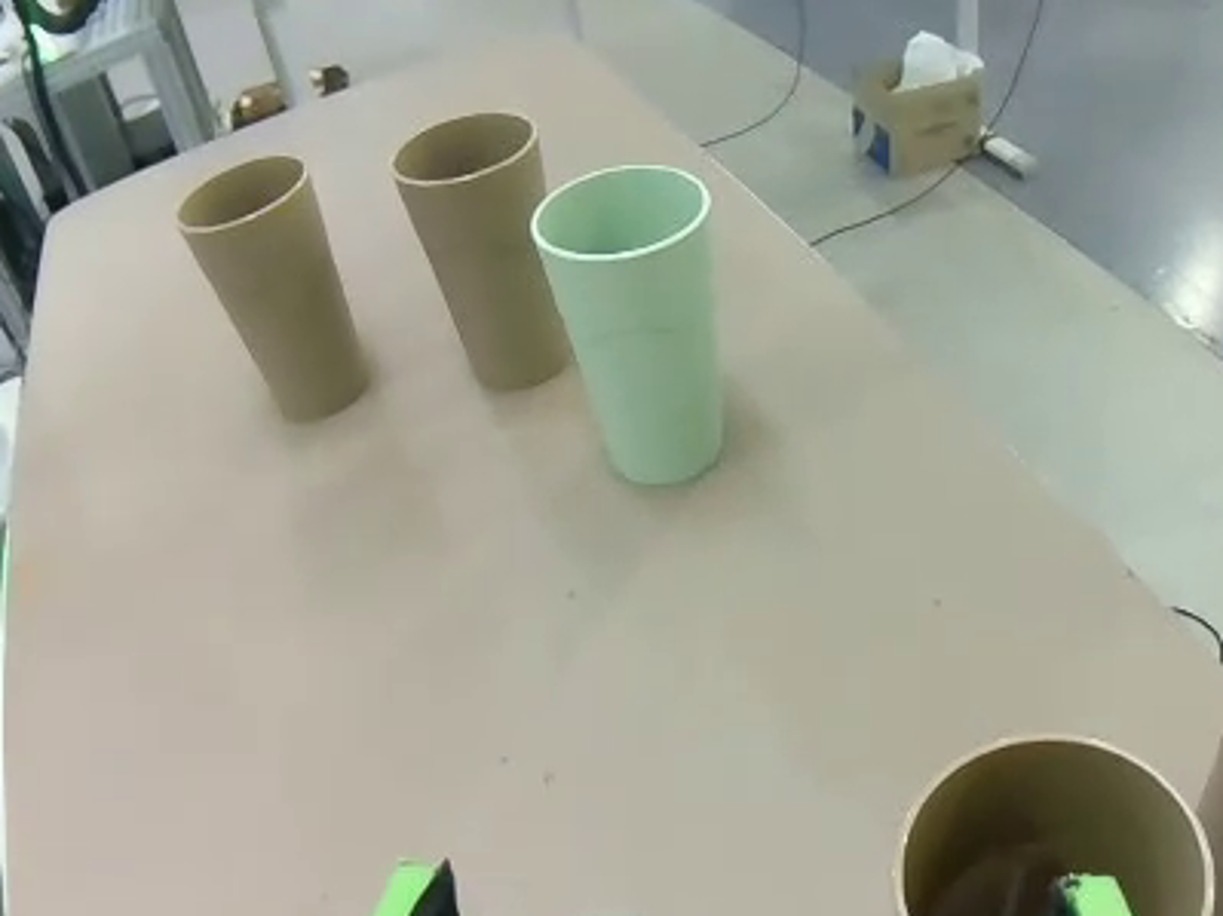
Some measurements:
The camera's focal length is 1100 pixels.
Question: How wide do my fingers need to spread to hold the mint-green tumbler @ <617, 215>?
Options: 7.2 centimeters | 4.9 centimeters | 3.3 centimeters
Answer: 7.2 centimeters

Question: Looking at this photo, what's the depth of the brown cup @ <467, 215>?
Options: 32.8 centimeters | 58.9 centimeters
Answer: 58.9 centimeters

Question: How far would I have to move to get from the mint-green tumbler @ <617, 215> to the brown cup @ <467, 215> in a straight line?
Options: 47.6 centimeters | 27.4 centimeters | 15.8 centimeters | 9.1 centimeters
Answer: 9.1 centimeters

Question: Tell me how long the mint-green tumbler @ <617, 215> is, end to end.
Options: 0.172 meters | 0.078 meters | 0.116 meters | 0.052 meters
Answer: 0.172 meters

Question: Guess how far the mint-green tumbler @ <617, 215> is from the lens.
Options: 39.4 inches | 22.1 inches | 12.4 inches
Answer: 22.1 inches

